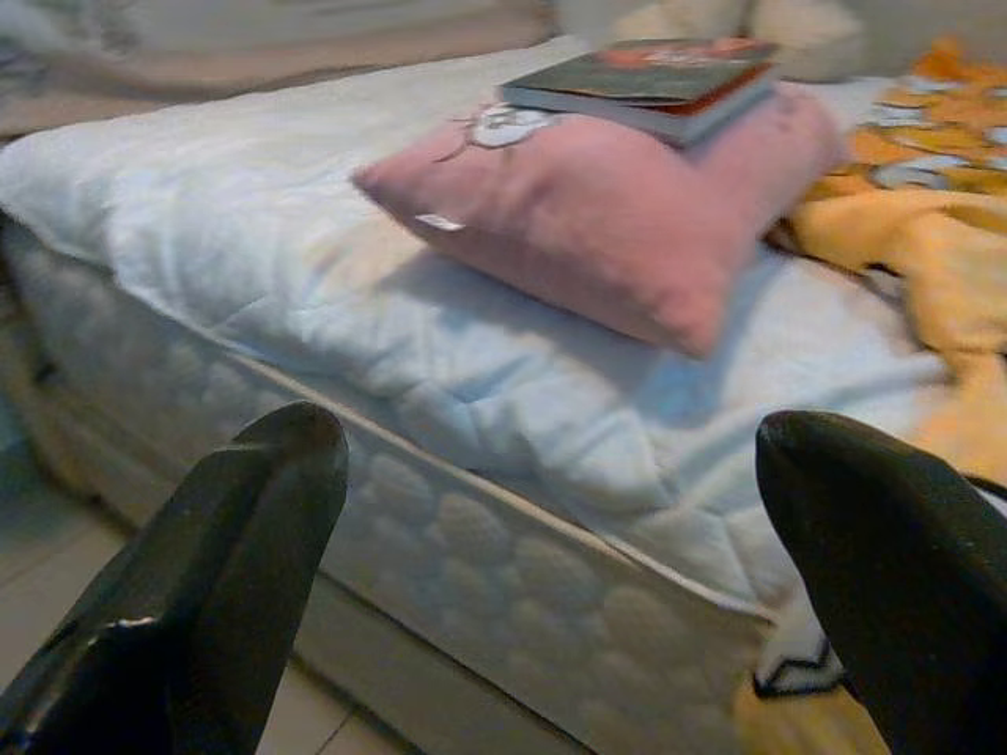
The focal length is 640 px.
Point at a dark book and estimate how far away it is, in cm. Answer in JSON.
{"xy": [653, 71], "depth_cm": 44.1}
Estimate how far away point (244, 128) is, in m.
0.814
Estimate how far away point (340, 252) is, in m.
0.522
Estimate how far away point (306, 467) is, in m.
0.083
